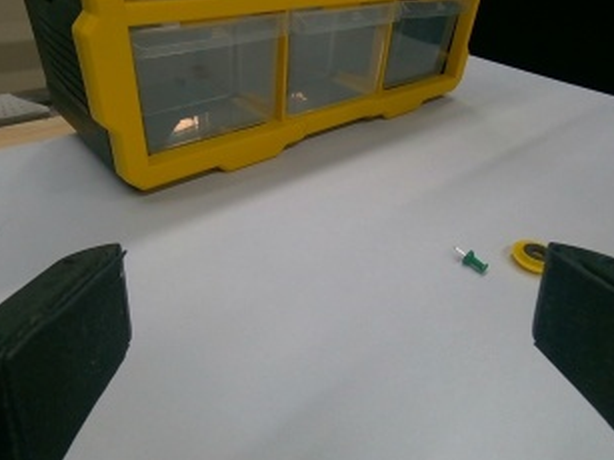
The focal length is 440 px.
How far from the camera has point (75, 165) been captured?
0.323 m

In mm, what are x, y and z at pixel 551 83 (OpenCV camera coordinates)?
(316, -191, 578)

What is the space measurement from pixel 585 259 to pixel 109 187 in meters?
0.295

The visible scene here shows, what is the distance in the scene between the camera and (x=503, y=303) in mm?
241

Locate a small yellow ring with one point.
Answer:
[527,257]

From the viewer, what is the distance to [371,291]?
0.787 feet

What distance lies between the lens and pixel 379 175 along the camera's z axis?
1.134ft

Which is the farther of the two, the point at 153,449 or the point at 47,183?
the point at 47,183

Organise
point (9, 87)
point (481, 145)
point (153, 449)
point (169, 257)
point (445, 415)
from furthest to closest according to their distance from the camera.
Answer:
point (9, 87) → point (481, 145) → point (169, 257) → point (445, 415) → point (153, 449)

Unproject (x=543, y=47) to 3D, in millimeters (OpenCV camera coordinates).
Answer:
(412, -320, 779)

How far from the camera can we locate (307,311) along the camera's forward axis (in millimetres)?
224

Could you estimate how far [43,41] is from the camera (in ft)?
1.014

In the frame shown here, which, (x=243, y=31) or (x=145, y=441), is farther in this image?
(x=243, y=31)

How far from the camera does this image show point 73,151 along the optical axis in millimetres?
340

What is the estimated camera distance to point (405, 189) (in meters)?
0.332

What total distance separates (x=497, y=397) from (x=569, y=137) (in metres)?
0.341

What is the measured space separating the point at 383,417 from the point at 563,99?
1.633ft

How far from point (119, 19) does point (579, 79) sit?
78.6 cm
